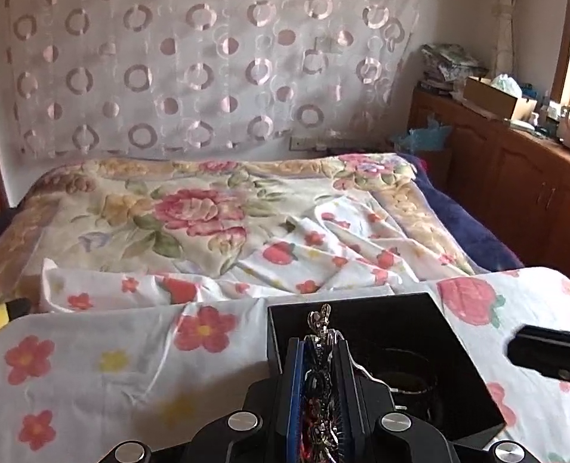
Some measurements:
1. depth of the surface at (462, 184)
roughly 174 centimetres
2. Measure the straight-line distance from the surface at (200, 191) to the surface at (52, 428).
roughly 97 centimetres
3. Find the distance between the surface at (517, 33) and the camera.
roughly 159 centimetres
